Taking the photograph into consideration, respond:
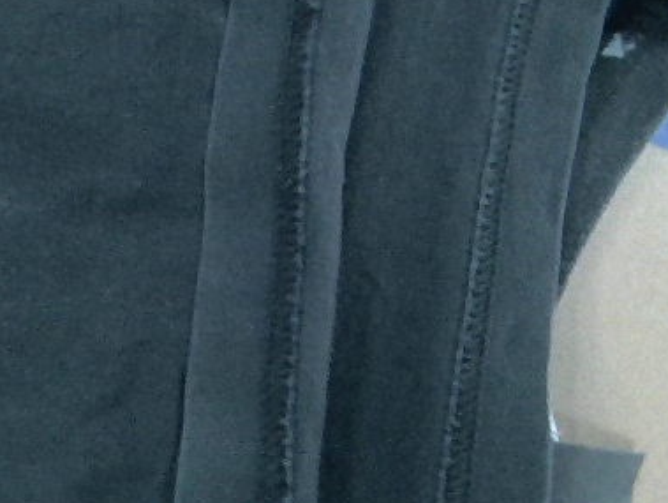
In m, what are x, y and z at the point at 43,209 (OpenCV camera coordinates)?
(-0.057, -0.008, 0.157)

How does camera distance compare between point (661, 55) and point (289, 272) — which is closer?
point (289, 272)

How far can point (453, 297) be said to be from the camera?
169 millimetres

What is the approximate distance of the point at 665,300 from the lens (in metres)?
0.191

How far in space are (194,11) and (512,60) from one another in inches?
2.70

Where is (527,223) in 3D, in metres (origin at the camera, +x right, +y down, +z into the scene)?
(0.041, -0.006, 0.177)

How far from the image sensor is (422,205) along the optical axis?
173mm

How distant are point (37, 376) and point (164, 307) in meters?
0.028

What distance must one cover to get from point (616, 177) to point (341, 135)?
6.4 cm

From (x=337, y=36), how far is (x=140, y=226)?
5.8 centimetres

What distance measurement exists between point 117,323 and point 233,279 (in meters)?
0.025

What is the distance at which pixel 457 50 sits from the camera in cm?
18.1

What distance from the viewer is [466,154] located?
176mm

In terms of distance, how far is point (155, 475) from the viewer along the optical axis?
0.153 m

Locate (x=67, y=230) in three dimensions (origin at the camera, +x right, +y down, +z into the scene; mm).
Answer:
(-53, -4, 158)

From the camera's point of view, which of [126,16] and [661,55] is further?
[661,55]

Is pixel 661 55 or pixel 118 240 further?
pixel 661 55

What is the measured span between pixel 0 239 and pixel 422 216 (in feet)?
0.280

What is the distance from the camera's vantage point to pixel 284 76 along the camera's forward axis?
6.77 inches

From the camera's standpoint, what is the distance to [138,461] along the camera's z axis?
153 millimetres

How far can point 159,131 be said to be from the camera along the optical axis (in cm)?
16.5
